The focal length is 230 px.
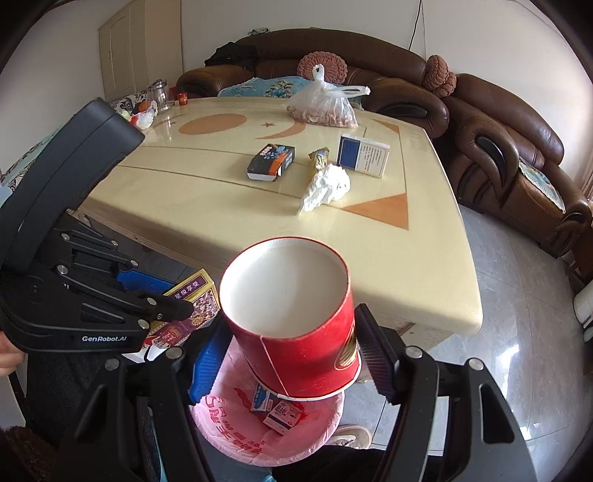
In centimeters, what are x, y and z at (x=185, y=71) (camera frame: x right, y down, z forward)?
(-134.5, -223.6, 193.9)

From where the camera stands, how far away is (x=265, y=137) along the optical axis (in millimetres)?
472

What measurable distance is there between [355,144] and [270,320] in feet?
1.14

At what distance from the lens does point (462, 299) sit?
0.702ft

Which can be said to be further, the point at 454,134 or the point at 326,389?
the point at 454,134

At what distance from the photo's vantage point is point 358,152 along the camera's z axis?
0.35 metres

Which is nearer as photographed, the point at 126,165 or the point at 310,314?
the point at 310,314

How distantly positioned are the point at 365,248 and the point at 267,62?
77.75 inches

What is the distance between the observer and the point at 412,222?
0.973 feet

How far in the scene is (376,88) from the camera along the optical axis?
92.6 cm

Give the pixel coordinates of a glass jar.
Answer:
[160, 95]

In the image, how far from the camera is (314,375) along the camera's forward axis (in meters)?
0.09

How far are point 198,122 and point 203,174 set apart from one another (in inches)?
14.13

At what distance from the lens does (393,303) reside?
217 millimetres

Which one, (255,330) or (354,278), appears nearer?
(255,330)

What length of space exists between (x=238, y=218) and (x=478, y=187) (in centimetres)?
145.4

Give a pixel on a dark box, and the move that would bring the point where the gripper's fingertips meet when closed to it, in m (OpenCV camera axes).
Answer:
(271, 162), offset (-0.036, -0.171, 0.202)

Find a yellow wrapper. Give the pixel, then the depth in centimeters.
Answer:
(320, 158), 34.8 centimeters

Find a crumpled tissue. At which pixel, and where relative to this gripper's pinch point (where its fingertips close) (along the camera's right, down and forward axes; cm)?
(326, 187), offset (4.1, -11.6, 15.2)

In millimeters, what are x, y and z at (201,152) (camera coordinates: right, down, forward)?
(-194, -207, 422)

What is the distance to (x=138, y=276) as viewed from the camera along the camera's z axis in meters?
0.14

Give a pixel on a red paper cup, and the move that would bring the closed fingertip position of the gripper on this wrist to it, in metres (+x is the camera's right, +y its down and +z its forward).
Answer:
[297, 319], offset (0.000, -0.012, -0.052)

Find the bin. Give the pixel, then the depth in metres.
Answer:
[230,426], 0.337 metres
